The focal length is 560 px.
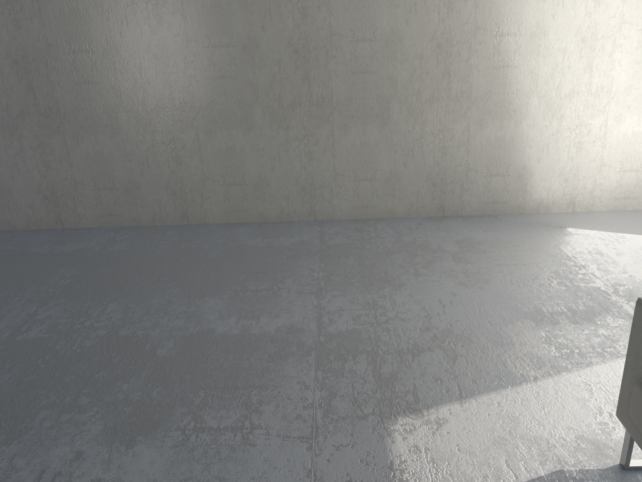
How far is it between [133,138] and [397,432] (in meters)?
3.06

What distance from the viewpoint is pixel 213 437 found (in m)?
2.05

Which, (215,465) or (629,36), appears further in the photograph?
(629,36)

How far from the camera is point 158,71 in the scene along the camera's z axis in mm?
3973

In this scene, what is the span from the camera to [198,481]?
1.85 meters

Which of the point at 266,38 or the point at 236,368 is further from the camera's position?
the point at 266,38

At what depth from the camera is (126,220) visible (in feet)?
14.4

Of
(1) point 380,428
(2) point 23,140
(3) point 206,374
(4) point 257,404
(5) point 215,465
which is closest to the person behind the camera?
(5) point 215,465

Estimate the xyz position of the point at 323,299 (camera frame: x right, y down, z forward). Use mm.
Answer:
(16, 320, 3069)

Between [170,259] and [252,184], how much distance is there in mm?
922

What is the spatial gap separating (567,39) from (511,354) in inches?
98.7

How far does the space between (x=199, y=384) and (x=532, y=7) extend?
3.28 metres

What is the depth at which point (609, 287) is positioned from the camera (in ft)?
10.1

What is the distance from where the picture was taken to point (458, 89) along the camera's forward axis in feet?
13.1

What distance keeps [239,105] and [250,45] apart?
0.42m

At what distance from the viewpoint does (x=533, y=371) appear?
2.36 metres

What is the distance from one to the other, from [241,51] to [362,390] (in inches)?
104

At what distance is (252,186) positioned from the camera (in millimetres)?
4264

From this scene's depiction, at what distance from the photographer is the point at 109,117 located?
4.09 m

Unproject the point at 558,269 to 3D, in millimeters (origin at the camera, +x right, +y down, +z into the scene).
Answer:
(1419, 170, 3316)

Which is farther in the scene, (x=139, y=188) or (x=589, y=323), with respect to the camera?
(x=139, y=188)

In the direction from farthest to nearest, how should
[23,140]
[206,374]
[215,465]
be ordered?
[23,140], [206,374], [215,465]

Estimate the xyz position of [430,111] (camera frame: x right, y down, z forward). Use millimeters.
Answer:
(797, -943, 4050)
